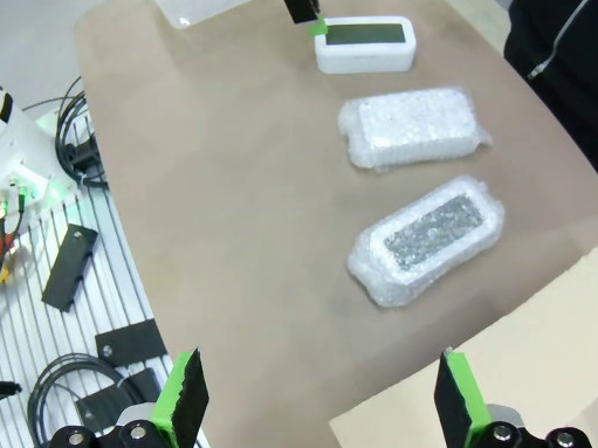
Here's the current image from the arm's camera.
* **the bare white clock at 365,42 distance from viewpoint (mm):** 531
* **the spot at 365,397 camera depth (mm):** 420
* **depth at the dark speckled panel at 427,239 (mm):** 422
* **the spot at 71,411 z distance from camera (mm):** 575
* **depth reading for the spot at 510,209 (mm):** 477
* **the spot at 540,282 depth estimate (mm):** 441
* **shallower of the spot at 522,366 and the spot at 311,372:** spot at 522,366
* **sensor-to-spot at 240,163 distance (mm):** 536
